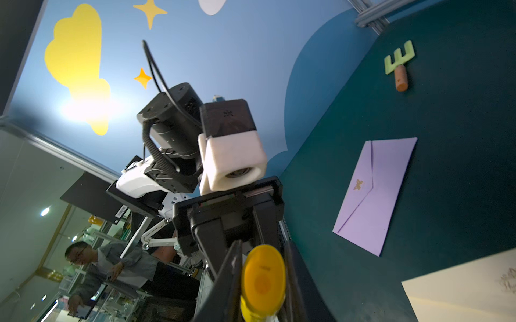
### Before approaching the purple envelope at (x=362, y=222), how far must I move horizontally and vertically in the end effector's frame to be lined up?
right 19.9 cm, down 18.8 cm

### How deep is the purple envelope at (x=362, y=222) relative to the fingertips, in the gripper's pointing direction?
19.8 cm

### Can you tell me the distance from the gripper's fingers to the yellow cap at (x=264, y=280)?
1.7 cm

